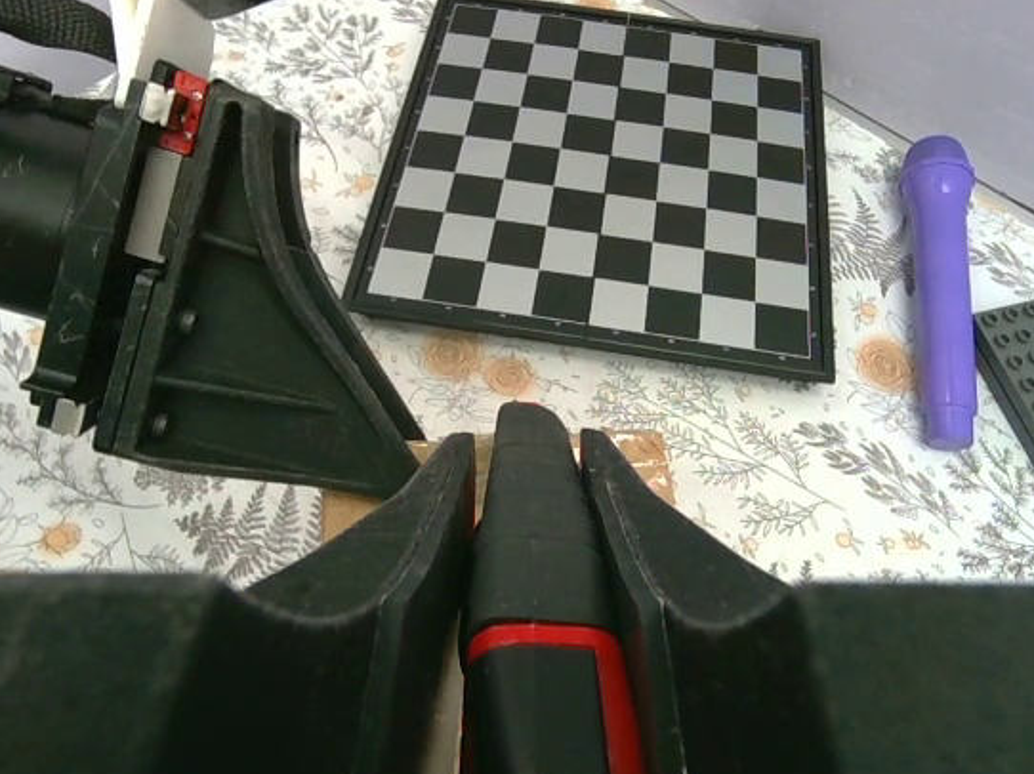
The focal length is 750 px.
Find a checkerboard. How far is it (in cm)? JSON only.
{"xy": [603, 178], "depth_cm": 53.4}
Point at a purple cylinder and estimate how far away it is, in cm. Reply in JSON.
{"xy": [939, 174], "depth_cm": 52.0}
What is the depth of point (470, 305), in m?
0.48
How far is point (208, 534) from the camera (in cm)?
42.9
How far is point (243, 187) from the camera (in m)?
0.20
